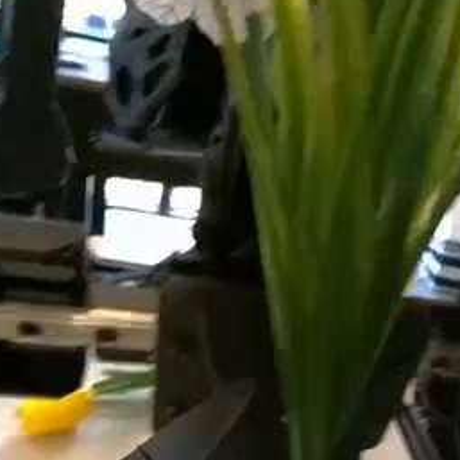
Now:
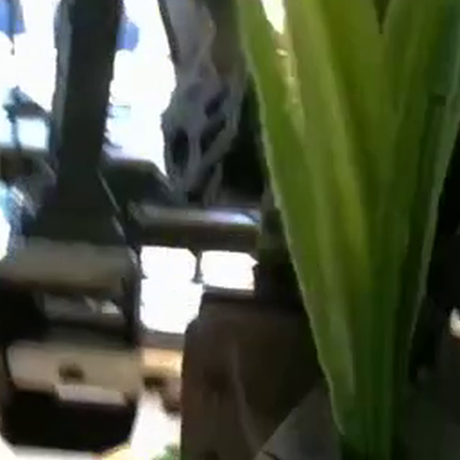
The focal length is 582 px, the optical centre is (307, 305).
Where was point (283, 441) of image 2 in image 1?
on the gripper
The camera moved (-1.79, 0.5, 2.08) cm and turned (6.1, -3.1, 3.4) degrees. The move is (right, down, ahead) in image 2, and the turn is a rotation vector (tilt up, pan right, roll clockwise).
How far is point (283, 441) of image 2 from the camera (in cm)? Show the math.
In image 1: it moves with the camera, so can't triangulate
Depth by eye ~ 7.7 cm
